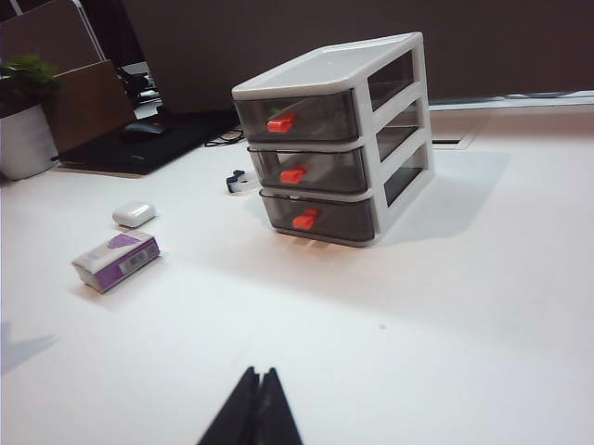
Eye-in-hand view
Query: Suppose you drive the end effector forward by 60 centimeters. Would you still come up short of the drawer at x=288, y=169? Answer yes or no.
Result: no
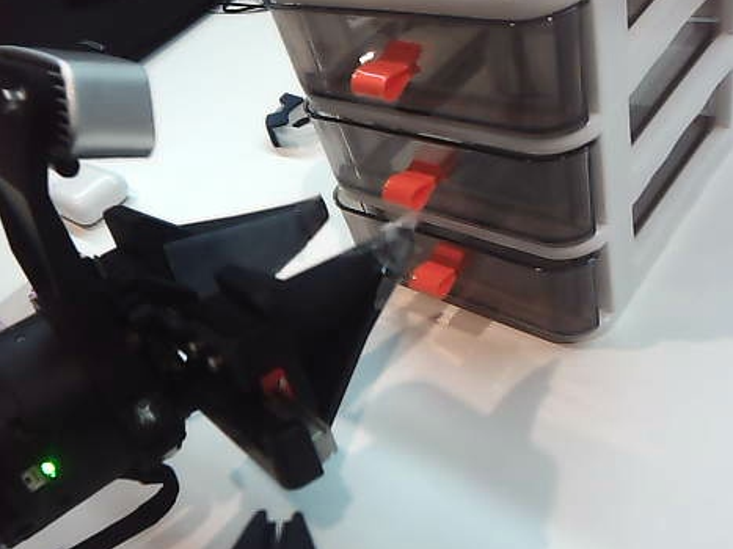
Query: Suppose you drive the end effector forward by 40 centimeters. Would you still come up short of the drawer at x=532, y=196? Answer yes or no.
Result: no
